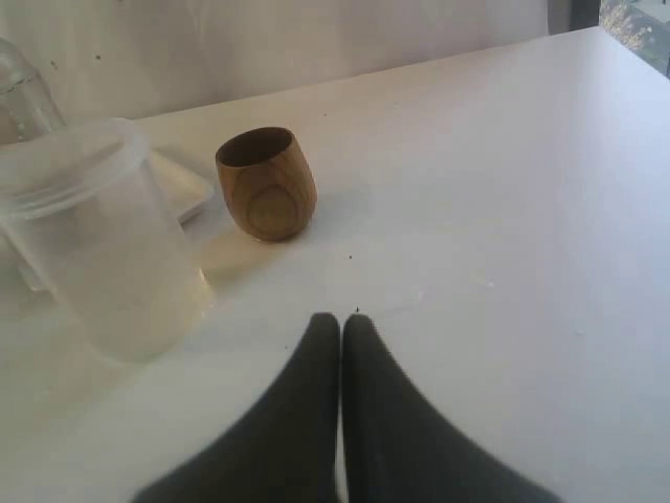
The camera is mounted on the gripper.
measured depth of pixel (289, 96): 78.0 cm
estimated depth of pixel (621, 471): 24.8 cm
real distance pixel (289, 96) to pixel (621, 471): 65.0 cm
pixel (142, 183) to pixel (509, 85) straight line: 46.8 cm
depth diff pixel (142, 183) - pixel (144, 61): -41.9 cm
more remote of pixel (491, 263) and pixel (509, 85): pixel (509, 85)
